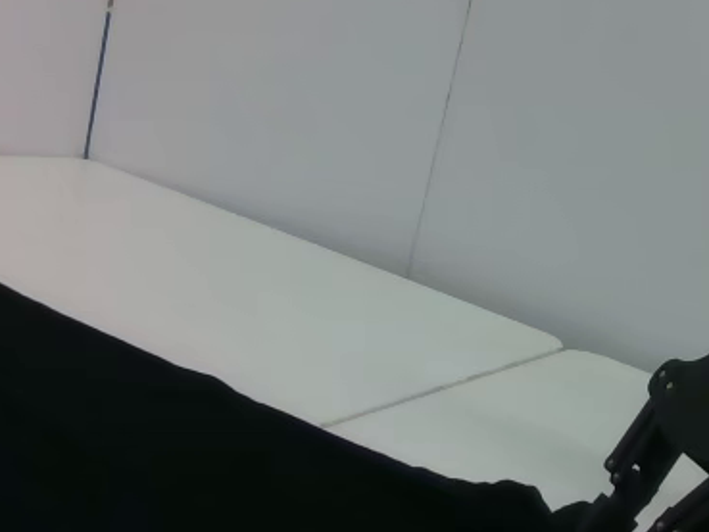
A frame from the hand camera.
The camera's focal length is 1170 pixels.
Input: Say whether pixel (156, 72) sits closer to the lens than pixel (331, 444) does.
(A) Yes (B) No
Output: (B)
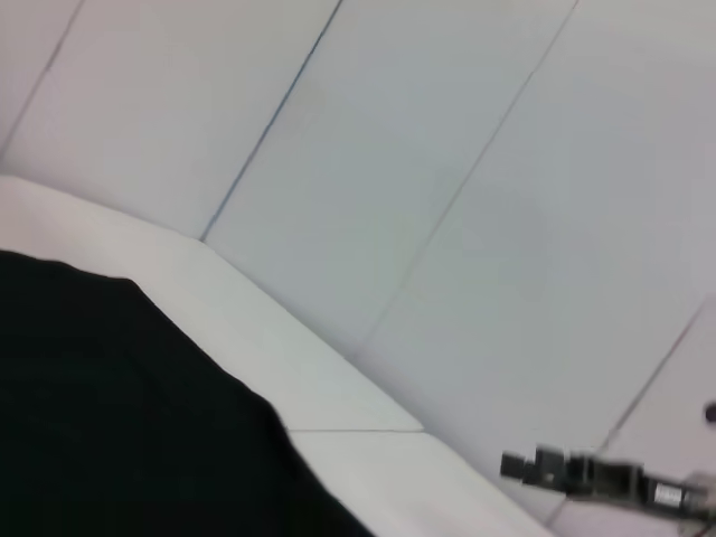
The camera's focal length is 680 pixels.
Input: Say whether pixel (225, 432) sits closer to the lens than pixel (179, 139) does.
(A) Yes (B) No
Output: (A)
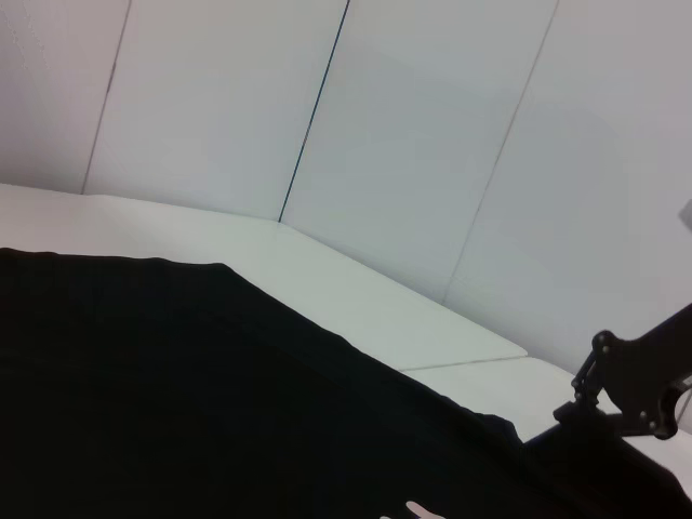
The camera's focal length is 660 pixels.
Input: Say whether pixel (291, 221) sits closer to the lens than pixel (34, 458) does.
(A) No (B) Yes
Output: (A)
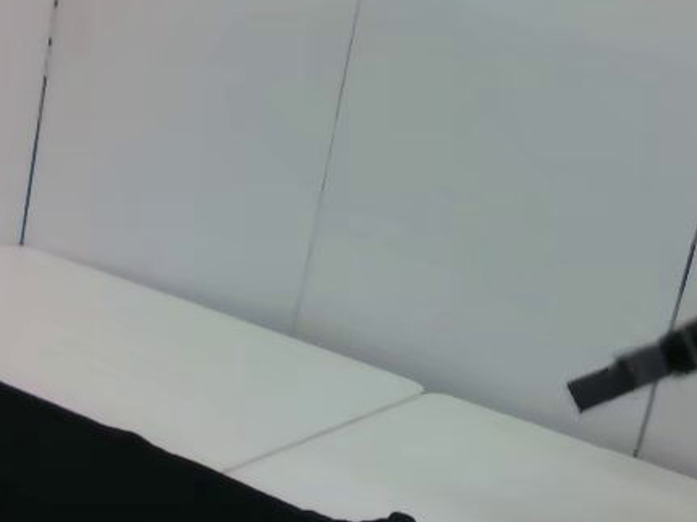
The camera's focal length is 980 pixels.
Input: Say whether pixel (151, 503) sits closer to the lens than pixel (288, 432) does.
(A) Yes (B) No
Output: (A)
